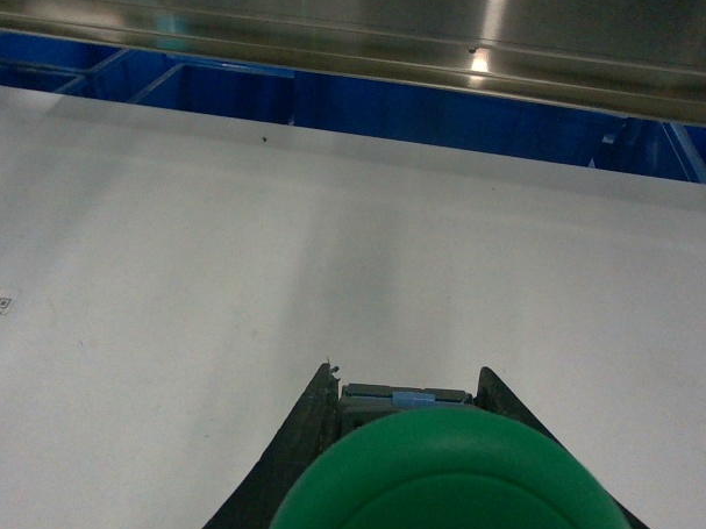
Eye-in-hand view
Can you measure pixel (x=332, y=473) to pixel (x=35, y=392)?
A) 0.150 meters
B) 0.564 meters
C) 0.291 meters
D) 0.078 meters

C

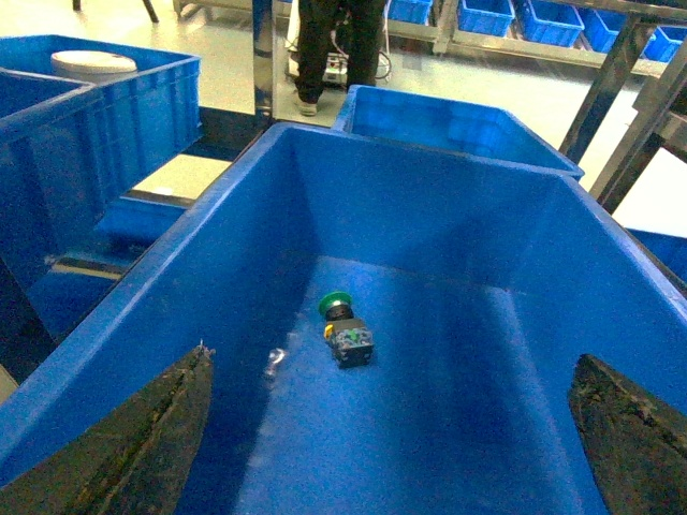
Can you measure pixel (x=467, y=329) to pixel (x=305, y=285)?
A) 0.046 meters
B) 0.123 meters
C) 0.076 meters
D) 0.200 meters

D

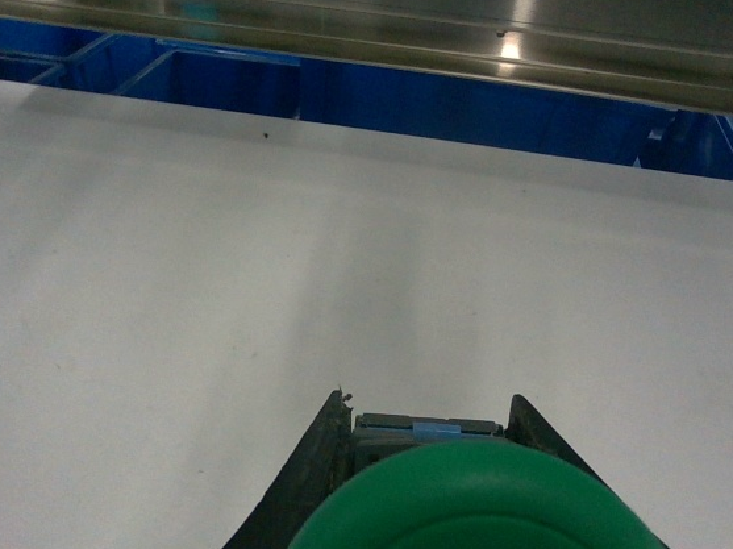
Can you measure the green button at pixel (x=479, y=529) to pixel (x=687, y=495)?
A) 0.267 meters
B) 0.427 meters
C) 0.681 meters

A

